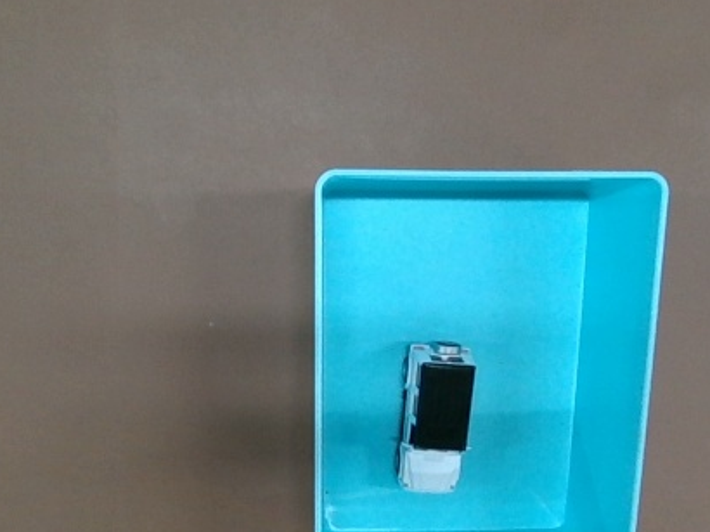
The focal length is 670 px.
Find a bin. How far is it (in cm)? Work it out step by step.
Position in the image: (620, 364)
Endpoints: (316, 389), (650, 389)
Span in the image = 650 − 316 = 334 px
True span ≈ 25.9 cm
Distance = focal length × true span / span in the image = 670 × 25.9 / 334 = 52.0 cm
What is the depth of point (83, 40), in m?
0.517
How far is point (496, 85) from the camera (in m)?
0.534
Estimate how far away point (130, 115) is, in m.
0.527
